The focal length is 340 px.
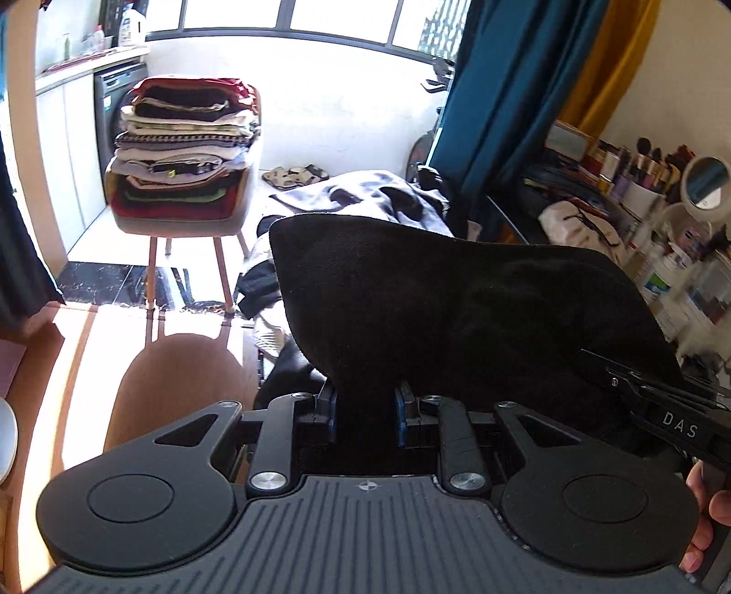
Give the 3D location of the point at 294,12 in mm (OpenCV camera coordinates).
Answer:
(-453, -1853, 1591)

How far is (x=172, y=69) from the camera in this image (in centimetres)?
158.0

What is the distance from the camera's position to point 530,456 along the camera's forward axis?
0.063 m

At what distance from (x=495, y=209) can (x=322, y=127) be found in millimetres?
1674

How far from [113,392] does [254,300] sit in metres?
0.696

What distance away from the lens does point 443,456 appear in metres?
0.069

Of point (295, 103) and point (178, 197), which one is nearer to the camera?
point (178, 197)

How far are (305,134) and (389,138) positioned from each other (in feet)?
1.924

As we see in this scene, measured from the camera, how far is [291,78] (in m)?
1.823

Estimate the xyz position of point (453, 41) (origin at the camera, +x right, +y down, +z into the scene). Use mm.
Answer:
(619, -1801, 1827)

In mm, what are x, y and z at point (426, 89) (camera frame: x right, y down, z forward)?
(299, -1025, 1427)

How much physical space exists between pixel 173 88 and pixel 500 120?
39.80 inches

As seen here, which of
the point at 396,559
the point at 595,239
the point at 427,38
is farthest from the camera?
the point at 427,38

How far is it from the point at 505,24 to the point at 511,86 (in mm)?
174

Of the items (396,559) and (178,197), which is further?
(178,197)

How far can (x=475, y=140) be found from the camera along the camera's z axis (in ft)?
2.753

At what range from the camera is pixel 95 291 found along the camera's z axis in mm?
1139

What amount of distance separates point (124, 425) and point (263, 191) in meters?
1.607

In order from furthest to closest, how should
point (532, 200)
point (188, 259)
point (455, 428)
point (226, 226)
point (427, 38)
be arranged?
1. point (427, 38)
2. point (188, 259)
3. point (226, 226)
4. point (532, 200)
5. point (455, 428)

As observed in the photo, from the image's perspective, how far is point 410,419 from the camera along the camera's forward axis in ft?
0.328

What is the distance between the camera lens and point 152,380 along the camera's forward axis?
920mm

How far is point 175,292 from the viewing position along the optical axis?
126.3 centimetres
